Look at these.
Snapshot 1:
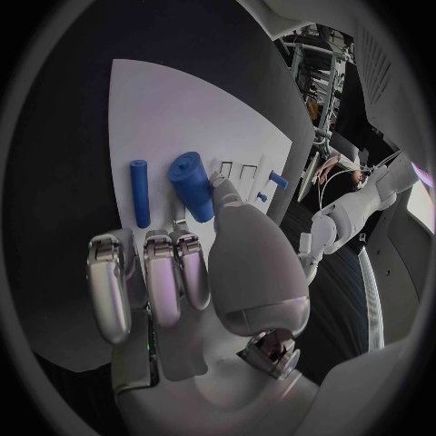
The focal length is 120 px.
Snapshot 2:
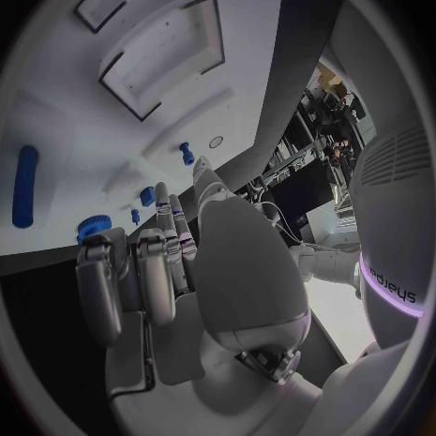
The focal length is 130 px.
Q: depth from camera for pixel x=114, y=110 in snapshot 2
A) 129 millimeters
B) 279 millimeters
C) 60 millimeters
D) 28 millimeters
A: C
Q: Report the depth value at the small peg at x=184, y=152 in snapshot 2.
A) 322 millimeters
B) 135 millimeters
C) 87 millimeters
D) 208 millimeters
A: B
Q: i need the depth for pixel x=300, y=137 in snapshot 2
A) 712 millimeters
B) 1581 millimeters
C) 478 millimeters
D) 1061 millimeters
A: D
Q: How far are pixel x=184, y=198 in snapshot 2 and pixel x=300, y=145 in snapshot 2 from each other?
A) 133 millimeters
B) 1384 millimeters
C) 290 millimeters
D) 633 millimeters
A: B
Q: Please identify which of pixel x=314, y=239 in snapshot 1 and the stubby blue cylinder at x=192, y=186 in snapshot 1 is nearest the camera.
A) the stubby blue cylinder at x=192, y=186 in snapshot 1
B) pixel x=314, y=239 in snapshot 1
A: A
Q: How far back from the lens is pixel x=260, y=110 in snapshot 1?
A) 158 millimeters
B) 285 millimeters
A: A
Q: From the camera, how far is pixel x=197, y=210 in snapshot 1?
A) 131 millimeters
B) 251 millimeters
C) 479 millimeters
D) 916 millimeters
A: A
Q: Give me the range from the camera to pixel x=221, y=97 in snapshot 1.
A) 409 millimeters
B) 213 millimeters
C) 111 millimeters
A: C
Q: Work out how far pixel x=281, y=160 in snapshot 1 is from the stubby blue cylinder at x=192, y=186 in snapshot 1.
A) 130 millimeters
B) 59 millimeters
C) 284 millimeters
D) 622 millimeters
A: C
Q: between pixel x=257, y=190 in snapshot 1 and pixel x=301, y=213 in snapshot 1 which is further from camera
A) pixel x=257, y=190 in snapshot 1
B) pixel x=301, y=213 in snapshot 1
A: B
